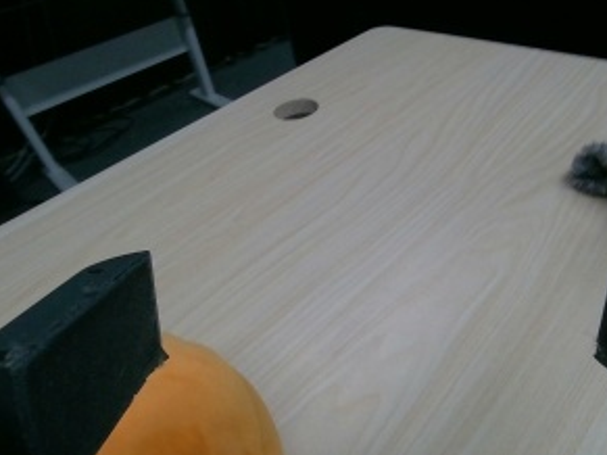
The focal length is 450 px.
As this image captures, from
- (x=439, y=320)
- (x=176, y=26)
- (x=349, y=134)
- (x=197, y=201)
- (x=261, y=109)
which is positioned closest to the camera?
(x=439, y=320)

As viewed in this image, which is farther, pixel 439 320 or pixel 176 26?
pixel 176 26

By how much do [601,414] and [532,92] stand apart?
0.335 metres

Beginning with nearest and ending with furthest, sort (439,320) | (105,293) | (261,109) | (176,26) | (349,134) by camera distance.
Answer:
(105,293), (439,320), (349,134), (261,109), (176,26)

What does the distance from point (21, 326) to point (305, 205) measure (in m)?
0.308

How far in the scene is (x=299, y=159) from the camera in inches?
16.65

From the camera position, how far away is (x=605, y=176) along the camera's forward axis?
30.6 cm

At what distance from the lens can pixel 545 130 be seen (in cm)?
38.6

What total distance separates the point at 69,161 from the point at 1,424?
217.5 centimetres

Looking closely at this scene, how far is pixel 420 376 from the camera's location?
239 mm

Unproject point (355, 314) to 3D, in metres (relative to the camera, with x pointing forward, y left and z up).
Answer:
(0.279, -0.033, -0.054)

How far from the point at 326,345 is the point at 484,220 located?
149mm

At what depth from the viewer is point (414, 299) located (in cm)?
27.8

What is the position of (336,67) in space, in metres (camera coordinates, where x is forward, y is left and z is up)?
(0.566, -0.043, 0.199)

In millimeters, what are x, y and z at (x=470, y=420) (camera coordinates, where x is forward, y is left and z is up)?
(216, -83, -96)

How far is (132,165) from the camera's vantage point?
470 mm

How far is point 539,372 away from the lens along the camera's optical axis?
0.743ft

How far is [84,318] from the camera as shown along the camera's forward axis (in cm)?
6.9

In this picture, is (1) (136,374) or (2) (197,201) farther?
(2) (197,201)

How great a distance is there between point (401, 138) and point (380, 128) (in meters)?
0.029

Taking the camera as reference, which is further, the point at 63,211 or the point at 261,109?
the point at 261,109

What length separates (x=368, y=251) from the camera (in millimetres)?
317

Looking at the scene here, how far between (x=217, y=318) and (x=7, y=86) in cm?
181.7
